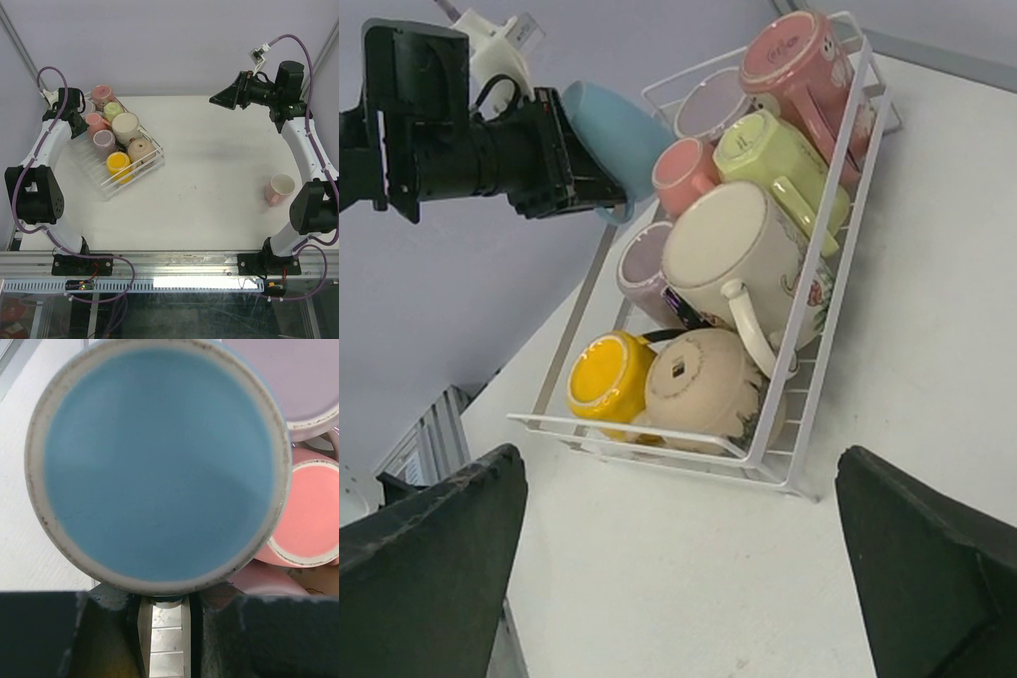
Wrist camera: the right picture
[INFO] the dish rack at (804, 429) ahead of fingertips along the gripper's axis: 0.19 metres
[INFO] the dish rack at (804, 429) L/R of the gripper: Right
